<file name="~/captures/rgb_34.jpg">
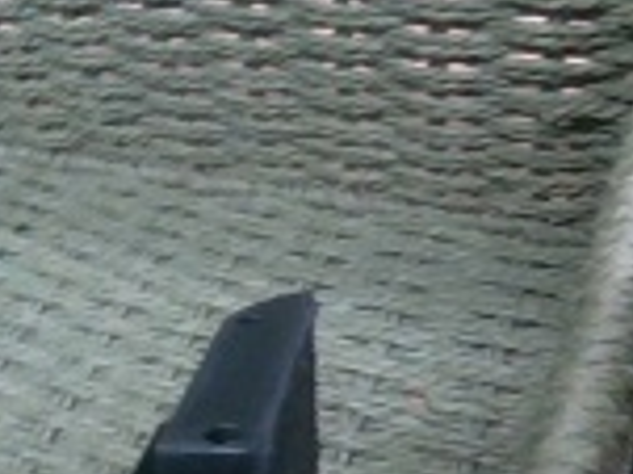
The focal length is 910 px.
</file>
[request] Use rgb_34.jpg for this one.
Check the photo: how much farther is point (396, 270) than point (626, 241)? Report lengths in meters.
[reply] by 0.154 m
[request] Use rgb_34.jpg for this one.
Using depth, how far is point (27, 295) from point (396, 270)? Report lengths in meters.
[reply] That's roughly 0.107 m.
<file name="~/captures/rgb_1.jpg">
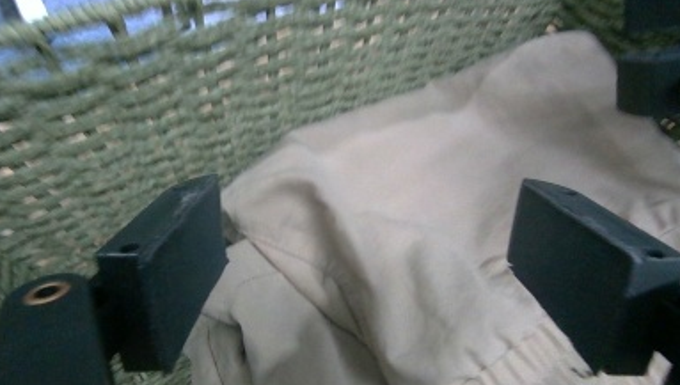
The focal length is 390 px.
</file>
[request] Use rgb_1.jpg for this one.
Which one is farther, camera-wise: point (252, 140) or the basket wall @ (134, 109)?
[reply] That's point (252, 140).
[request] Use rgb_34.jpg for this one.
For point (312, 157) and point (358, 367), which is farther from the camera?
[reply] Point (312, 157) is further away.
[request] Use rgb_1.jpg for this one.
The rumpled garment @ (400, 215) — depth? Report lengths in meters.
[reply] It's roughly 0.196 m from the lens.
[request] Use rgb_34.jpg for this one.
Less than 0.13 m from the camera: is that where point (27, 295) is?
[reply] No
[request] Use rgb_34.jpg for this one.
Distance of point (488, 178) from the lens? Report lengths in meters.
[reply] About 0.252 m.
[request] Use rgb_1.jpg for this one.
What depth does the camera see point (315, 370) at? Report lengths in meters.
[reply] Somewhere near 0.134 m.
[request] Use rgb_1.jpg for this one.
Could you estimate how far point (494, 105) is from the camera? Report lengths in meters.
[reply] Depth: 0.246 m.
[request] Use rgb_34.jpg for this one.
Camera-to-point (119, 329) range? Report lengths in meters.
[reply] It's 0.253 m away.
